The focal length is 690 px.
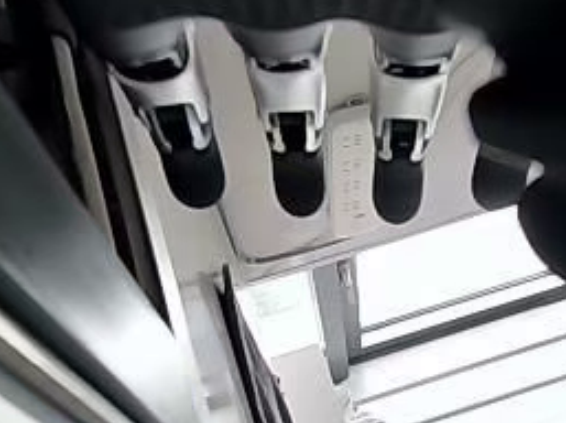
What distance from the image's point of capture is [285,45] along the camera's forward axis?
153 mm

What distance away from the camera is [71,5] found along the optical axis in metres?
0.098

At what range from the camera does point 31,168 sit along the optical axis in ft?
0.303

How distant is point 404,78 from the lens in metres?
0.164

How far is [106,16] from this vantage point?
0.320 ft

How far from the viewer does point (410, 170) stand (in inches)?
7.86

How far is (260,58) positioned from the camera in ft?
0.539

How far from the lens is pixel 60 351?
90mm

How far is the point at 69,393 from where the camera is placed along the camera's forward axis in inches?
3.63
